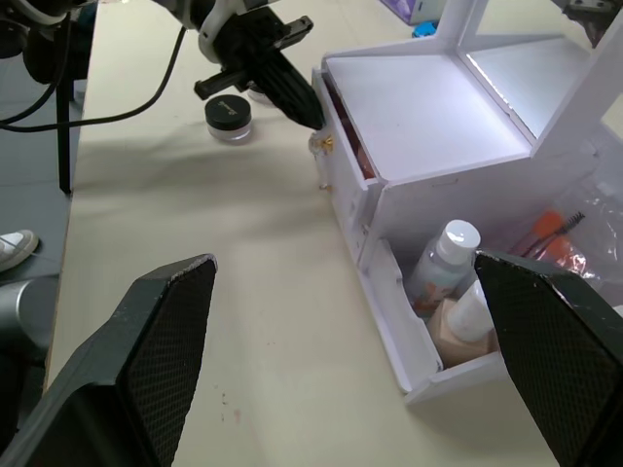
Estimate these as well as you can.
### What is the distance between the camera and the spot at (537, 335)?
7.7 centimetres

### In terms of distance from the camera, does the spot at (82, 276) exceed the spot at (166, 438)?
yes

### I'd like the distance from the camera to the spot at (418, 367).
26.1 centimetres

